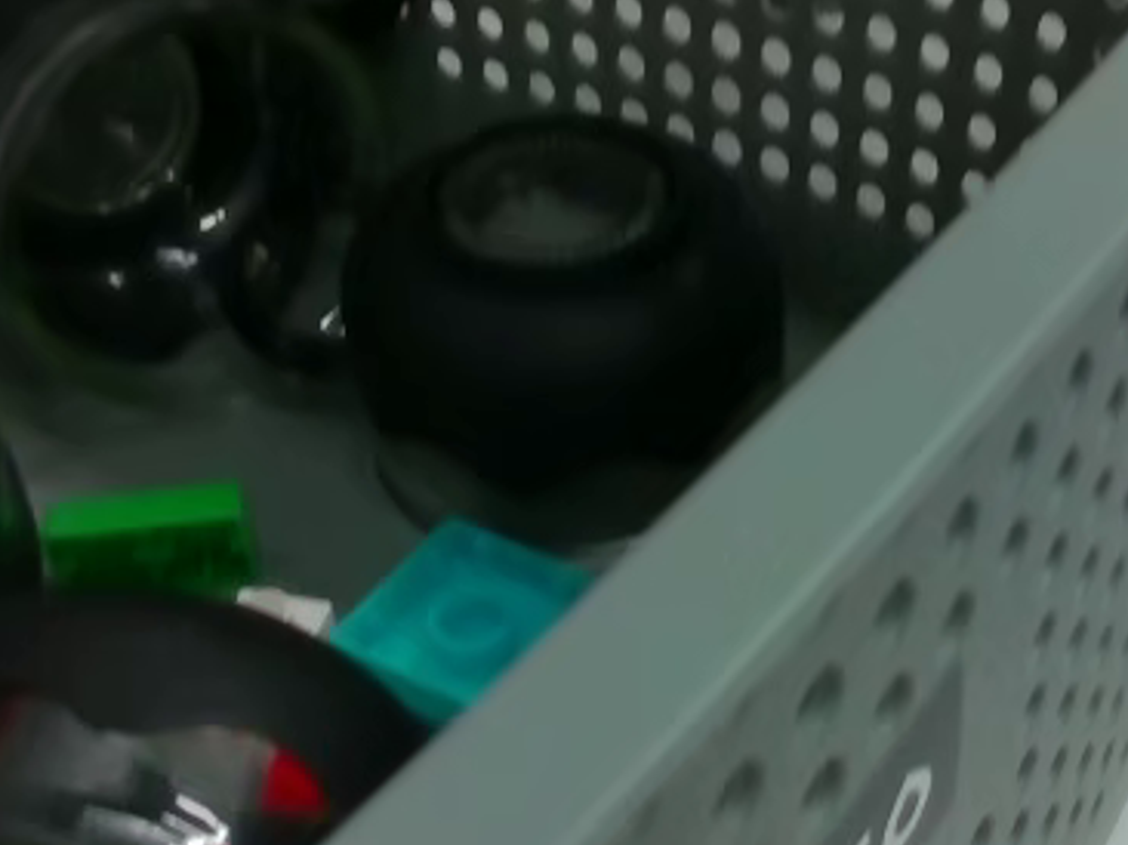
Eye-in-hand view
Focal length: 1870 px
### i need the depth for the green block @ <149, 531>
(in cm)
It's roughly 30.6 centimeters from the lens.

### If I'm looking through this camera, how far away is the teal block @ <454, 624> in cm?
29.4 centimeters from the camera.

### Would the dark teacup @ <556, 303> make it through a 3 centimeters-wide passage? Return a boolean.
False

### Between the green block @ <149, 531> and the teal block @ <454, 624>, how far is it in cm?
Roughly 5.4 centimeters.

